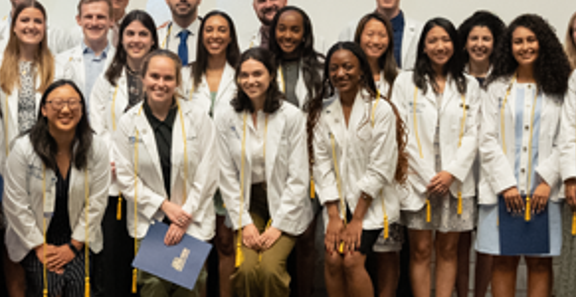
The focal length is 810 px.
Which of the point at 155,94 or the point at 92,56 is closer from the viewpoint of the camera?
the point at 155,94

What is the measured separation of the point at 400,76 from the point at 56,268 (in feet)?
6.16

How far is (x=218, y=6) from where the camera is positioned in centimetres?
522

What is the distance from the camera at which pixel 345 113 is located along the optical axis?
3765 mm

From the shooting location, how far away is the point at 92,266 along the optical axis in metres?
3.57

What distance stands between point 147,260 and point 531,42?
2.00 m

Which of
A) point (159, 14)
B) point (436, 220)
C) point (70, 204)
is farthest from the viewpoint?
point (159, 14)

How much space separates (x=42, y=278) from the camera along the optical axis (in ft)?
11.2

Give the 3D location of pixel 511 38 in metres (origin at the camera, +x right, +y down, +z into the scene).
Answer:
(1.04, -0.51, 3.90)

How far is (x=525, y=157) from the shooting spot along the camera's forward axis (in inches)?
154

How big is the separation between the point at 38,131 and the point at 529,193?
2260 mm

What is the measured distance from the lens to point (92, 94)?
3959 millimetres

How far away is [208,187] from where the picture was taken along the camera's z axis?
11.7 feet

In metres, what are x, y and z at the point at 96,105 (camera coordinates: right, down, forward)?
(-0.94, -0.21, 3.90)

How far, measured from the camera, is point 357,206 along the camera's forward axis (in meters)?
3.74

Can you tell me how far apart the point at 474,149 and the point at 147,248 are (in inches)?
63.0

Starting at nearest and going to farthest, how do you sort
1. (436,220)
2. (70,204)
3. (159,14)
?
(70,204) < (436,220) < (159,14)

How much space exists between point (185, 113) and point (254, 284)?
2.66 ft

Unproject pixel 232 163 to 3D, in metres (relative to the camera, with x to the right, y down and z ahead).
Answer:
(-0.25, 0.07, 3.66)

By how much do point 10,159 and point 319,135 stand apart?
1368 mm

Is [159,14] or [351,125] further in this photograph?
[159,14]

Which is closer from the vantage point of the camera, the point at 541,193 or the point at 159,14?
the point at 541,193

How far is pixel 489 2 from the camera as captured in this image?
5.29m
